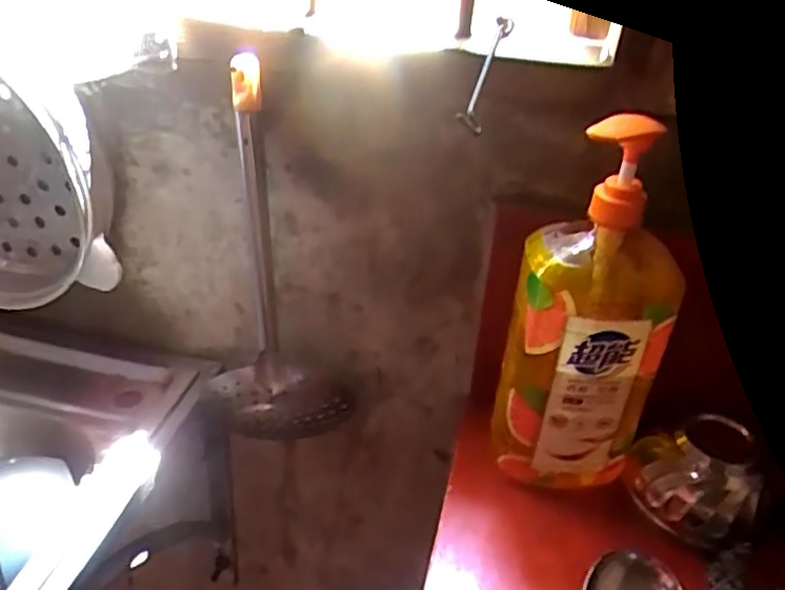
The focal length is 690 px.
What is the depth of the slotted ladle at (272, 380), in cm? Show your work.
Edge pixels: (231, 57), (333, 427)
Physical size ≈ 34.1 cm
Apparent size = √((333 - 231)² + (427 - 57)²) = 384 px
Distance from the camera = focal length · physical size / apparent size = 690 · 34.1 / 384 = 61.3 cm
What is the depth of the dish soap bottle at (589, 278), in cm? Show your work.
Edge pixels: (635, 112), (562, 488)
Physical size ≈ 27.9 cm
Apparent size = √((635 - 562)² + (488 - 112)²) = 383 px
Distance from the camera = focal length · physical size / apparent size = 690 · 27.9 / 383 = 50.3 cm
